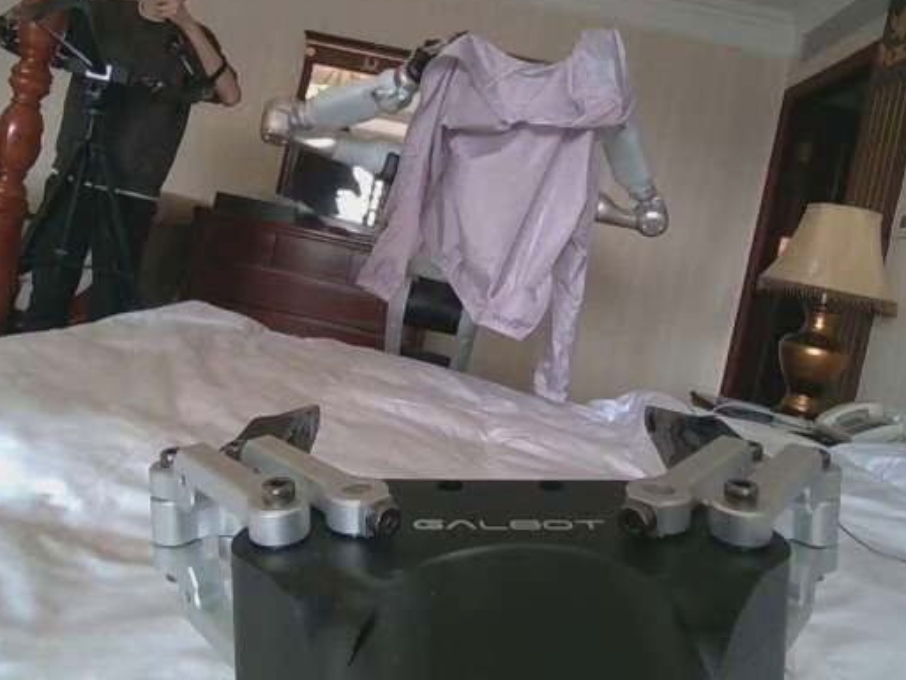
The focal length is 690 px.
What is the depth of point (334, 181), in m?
3.667
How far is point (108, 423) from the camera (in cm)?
74.9
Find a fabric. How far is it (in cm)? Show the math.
Location: (491, 198)
Edges: (398, 173), (591, 217)
Apparent size = sqrt((591 - 398)^2 + (217 - 173)^2) = 198 px
Physical size: about 42.2 cm
Distance from the camera = focal length * physical size / apparent size = 690 * 42.2 / 198 = 147.1 cm
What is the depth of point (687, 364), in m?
3.648
